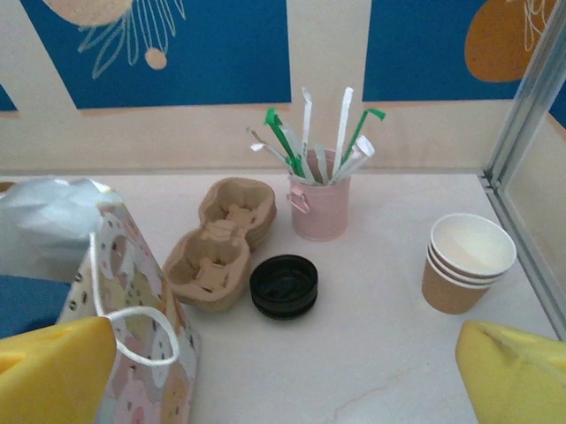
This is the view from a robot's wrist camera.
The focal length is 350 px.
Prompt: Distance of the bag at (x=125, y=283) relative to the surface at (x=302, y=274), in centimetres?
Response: Around 26.9 centimetres.

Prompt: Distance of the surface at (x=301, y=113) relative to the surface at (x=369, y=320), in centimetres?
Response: Around 37.9 centimetres.

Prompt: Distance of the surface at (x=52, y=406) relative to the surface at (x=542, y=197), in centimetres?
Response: Around 67.7 centimetres.

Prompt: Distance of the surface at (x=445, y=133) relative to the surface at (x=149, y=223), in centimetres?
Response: Around 56.2 centimetres.

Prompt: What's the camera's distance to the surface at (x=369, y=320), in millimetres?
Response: Around 455 millimetres.

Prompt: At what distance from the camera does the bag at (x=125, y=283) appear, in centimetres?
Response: Around 25.7 centimetres.

